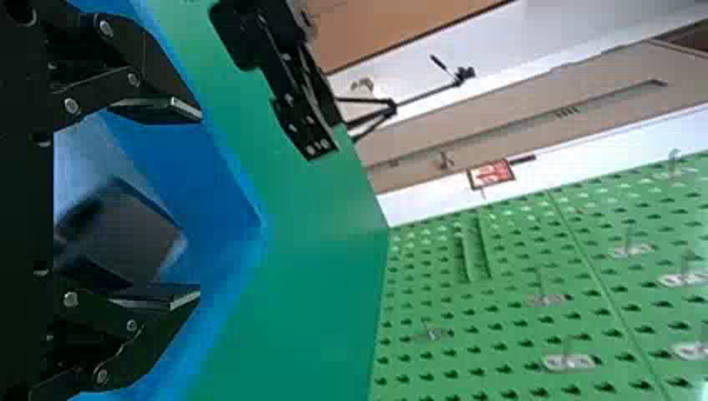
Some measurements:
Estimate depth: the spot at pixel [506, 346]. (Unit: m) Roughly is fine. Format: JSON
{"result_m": 0.71}
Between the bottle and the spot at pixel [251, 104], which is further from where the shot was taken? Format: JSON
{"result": null}
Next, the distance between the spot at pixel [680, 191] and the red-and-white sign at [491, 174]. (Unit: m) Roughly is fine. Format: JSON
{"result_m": 0.66}
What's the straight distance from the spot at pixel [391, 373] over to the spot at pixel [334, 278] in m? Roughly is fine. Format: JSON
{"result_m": 0.24}
